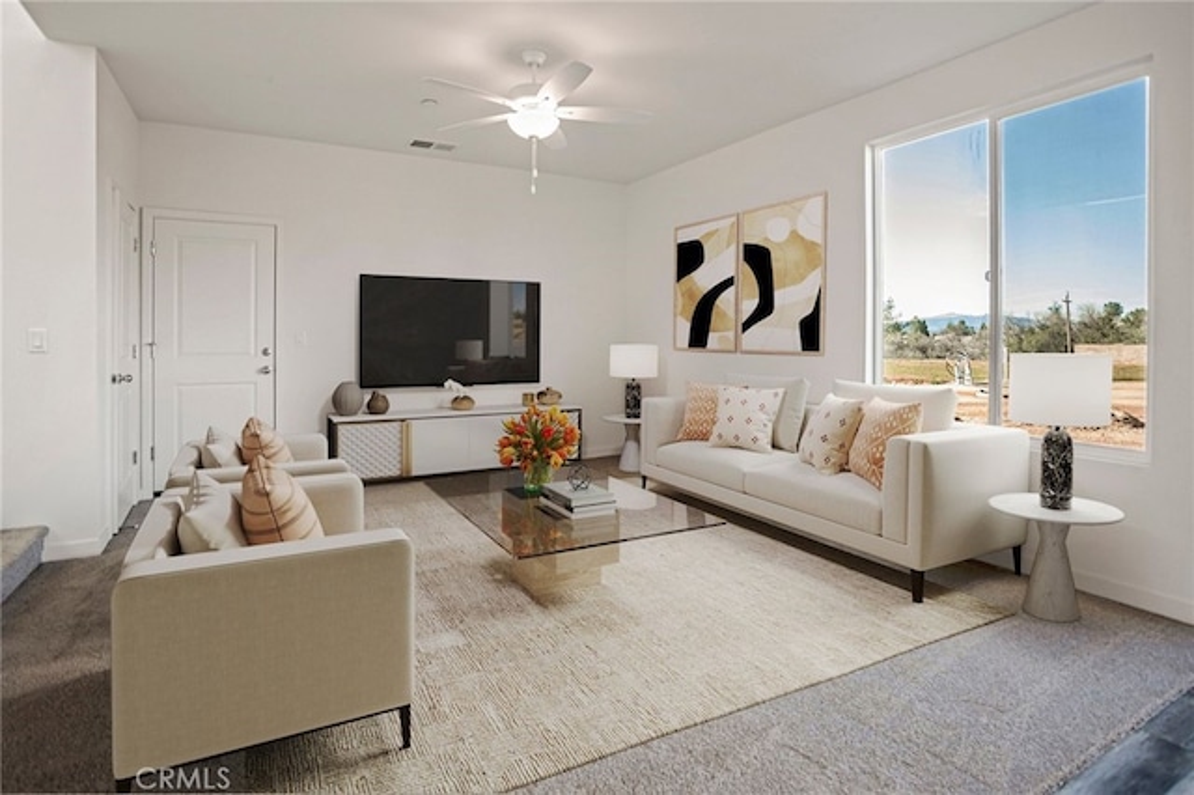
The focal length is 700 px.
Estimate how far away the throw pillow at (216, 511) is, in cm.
183.6
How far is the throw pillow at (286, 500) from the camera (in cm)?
197.7
